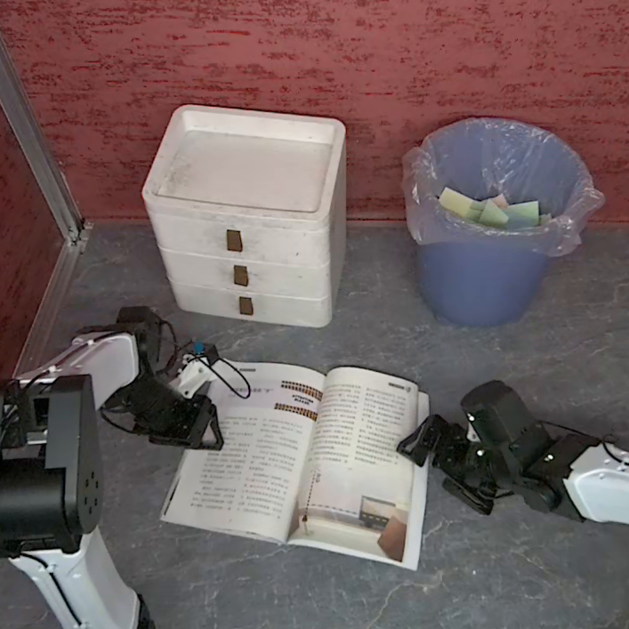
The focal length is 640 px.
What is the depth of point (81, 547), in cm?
52.7
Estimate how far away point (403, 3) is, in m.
0.924
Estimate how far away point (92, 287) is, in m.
1.140
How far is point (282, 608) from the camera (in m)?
0.806
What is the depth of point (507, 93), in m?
1.047
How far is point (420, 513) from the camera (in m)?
0.881
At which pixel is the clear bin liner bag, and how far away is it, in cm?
(470, 158), 100.6 cm
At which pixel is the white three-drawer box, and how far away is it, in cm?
(247, 211), 90.4 cm
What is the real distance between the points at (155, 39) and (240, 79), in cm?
13.8
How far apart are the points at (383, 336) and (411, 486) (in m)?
0.266
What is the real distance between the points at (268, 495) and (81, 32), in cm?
73.4
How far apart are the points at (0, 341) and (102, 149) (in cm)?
36.6
